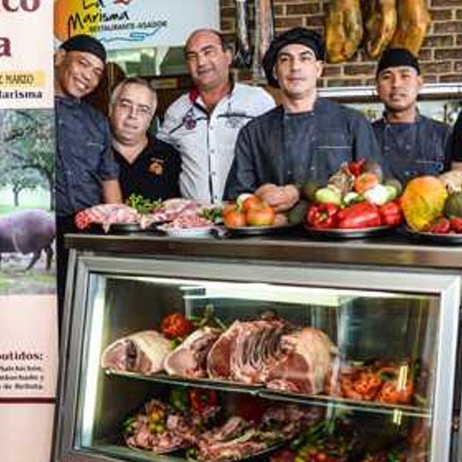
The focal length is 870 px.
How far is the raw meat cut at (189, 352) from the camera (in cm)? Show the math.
Opposite edges: (204, 326), (185, 377)
Actual span: about 16.2 cm
Span in pixels = sqrt((204 - 185)^2 + (377 - 326)^2) = 54 px
Depth = focal length * actual span / span in pixels = 870 * 16.2 / 54 = 261.0 cm
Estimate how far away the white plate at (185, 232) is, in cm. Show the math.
Opposite edges: (157, 229), (213, 229)
Actual span: about 15.9 cm
Span in pixels = 213 - 157 = 56 px
Depth = focal length * actual span / span in pixels = 870 * 15.9 / 56 = 247.0 cm
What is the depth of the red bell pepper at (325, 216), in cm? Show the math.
Opposite edges: (304, 216), (337, 216)
Actual span: about 8.7 cm
Span in pixels = 337 - 304 = 33 px
Depth = focal length * actual span / span in pixels = 870 * 8.7 / 33 = 229.4 cm
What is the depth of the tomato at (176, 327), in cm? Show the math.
Opposite edges: (159, 325), (194, 325)
Actual span: about 10.6 cm
Span in pixels = 194 - 159 = 35 px
Depth = focal length * actual span / span in pixels = 870 * 10.6 / 35 = 263.5 cm
